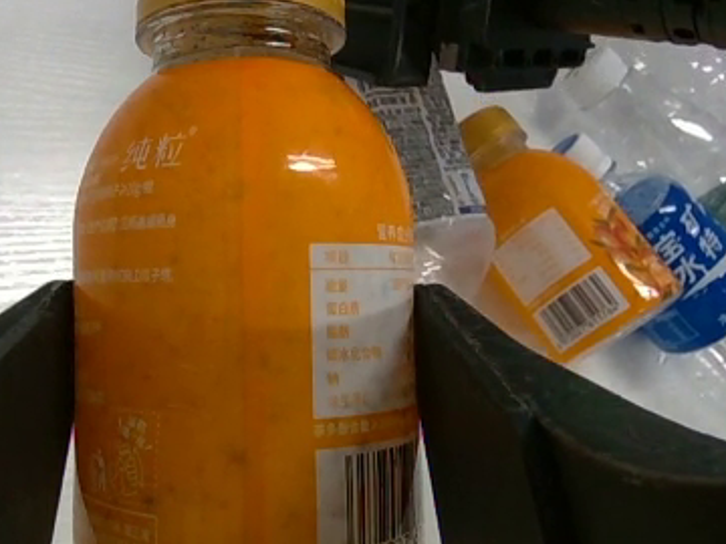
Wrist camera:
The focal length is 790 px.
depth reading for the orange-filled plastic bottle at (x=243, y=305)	11.5 cm
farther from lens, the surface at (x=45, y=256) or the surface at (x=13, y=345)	The surface at (x=45, y=256)
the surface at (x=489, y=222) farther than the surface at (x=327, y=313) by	18.6 cm
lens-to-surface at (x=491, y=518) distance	9.8 cm
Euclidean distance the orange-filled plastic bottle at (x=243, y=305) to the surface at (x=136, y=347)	1.8 cm
